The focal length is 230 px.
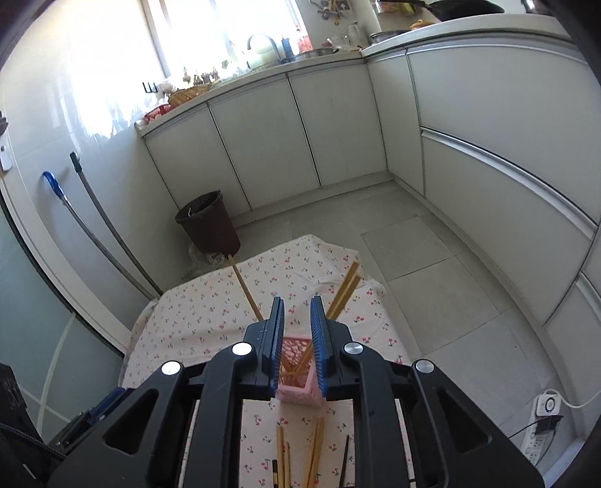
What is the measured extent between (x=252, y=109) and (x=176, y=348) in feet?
3.324

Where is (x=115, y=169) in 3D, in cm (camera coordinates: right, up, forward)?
(-75.3, 32.9, 70.0)

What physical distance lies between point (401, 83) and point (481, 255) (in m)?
0.712

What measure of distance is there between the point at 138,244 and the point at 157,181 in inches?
16.52

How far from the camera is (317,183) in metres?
1.214

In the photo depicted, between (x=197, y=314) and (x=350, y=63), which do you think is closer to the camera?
(x=197, y=314)

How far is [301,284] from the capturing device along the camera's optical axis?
473 mm

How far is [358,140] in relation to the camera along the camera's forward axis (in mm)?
1080

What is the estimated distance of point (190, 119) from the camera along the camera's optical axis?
914 millimetres

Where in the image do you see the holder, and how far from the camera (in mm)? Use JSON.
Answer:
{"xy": [298, 392], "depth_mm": 218}

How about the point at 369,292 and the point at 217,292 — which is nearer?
the point at 369,292

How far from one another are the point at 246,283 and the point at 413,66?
0.877 meters

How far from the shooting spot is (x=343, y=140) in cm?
107.6

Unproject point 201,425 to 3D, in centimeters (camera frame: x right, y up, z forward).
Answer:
(-2.2, -4.2, 3.9)

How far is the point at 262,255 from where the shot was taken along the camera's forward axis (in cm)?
59.3

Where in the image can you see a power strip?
[547,412]

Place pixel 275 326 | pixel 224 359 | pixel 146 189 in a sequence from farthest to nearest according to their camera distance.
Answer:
pixel 146 189 → pixel 275 326 → pixel 224 359

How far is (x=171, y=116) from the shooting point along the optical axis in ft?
2.868

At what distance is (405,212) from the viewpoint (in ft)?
3.264
